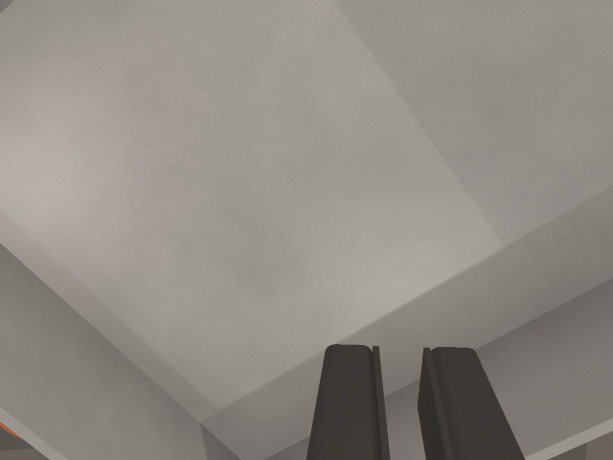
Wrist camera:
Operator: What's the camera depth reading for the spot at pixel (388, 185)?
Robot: 24.7 centimetres
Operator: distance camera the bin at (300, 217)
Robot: 25.5 centimetres
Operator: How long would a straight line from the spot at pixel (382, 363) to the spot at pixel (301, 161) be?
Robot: 10.7 centimetres
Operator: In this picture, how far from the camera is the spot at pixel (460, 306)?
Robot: 27.4 centimetres
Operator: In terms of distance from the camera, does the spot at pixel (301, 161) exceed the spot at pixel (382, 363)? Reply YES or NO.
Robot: NO
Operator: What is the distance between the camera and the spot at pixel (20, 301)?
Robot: 25.6 centimetres
